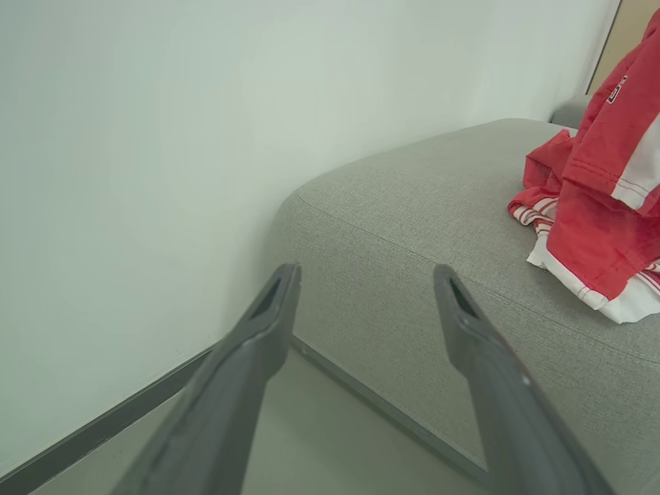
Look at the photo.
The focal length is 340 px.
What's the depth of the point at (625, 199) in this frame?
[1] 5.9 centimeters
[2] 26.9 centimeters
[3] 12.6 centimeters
2
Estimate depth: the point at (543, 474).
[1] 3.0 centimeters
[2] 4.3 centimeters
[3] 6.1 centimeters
3
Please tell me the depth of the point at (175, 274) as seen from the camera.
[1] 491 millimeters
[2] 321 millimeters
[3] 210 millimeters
1
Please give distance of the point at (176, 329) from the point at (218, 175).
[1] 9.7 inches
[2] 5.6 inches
1
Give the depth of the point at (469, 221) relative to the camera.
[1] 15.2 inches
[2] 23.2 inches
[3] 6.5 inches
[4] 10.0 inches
1
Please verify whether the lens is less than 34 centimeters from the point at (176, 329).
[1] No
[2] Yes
1
